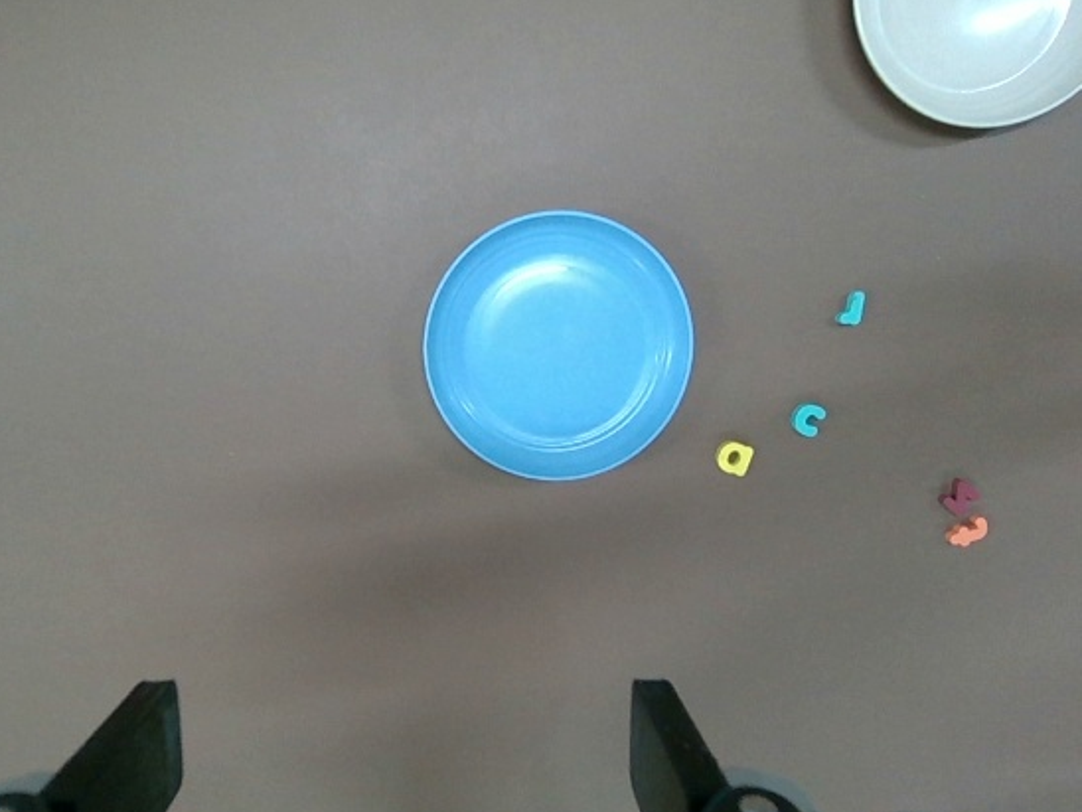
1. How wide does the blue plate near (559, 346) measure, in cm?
19.7
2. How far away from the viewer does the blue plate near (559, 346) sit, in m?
0.575
